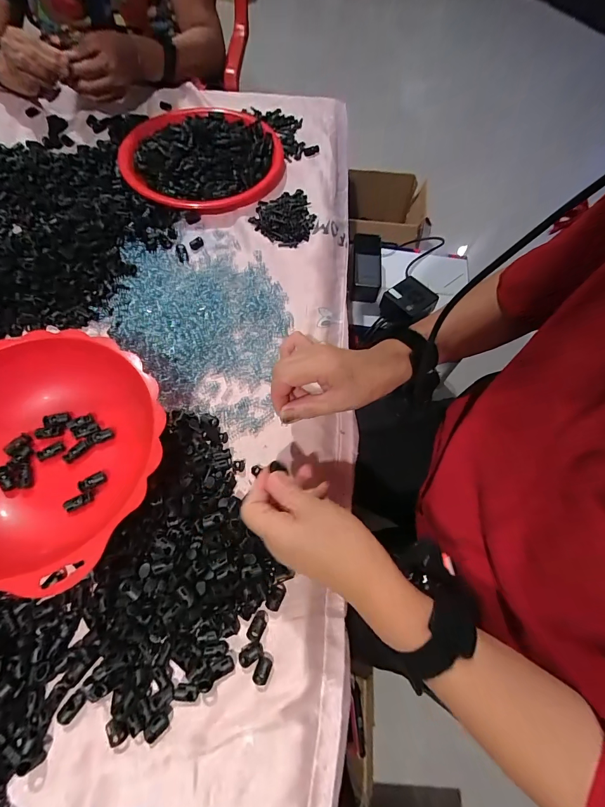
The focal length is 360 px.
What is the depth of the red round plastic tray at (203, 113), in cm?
60.9
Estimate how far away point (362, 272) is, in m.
0.70
